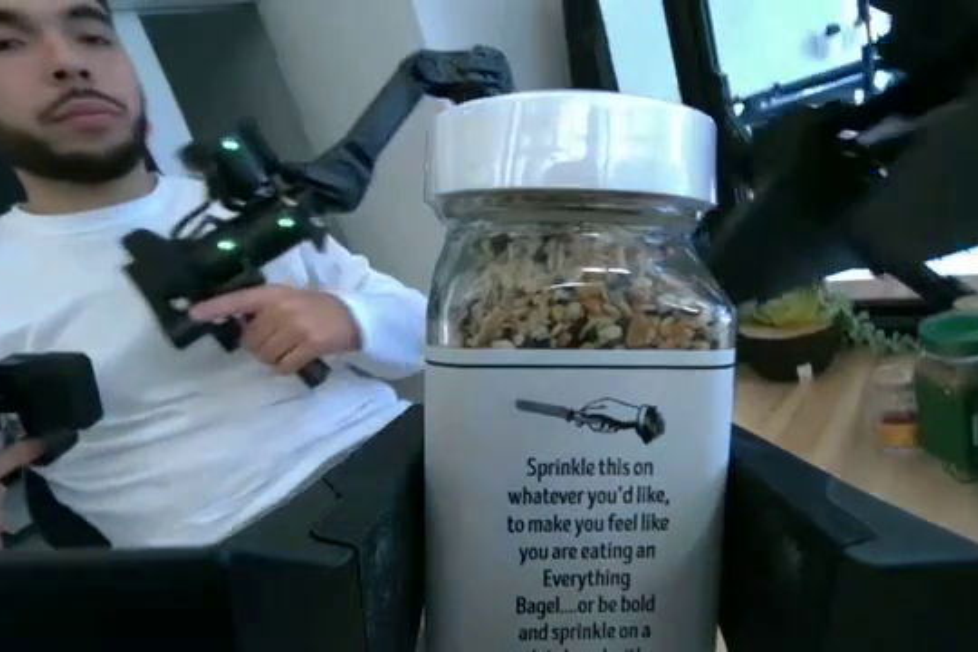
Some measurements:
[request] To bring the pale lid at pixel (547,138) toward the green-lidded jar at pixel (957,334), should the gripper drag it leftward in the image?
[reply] no
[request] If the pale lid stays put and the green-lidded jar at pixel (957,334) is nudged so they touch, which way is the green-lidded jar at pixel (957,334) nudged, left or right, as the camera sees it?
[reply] left
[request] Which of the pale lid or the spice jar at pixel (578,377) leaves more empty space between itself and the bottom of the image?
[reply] the pale lid
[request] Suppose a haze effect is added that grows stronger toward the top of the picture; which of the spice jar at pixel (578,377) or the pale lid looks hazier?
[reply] the pale lid
